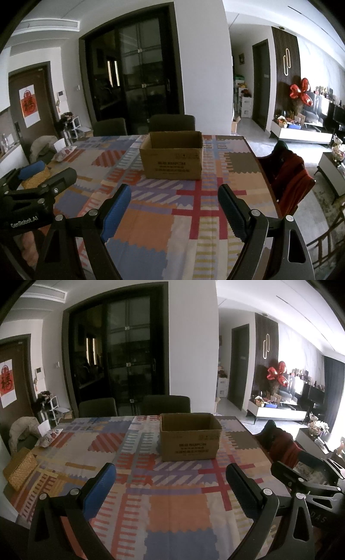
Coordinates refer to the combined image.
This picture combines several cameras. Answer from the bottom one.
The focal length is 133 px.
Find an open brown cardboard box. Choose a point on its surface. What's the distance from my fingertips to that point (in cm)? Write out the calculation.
Where the fingertips would meet: at (170, 460), depth ≈ 13.1 cm
Open brown cardboard box: at (190, 439), depth ≈ 47.3 cm
Forward = object depth - fingertip depth = 47.3 - 13.1 = 34.2 cm
Right of the fingertips ≈ 6.9 cm
Down from the fingertips ≈ 1.3 cm
Straight-line distance = √(forward² + right² + down²) = √(34.2² + 6.9² + 1.3²) = 34.9 cm
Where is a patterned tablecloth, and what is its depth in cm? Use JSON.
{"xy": [151, 495], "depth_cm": 39.2}
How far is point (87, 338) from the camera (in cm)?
135.8
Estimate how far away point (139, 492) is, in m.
0.401
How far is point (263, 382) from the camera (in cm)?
217.7
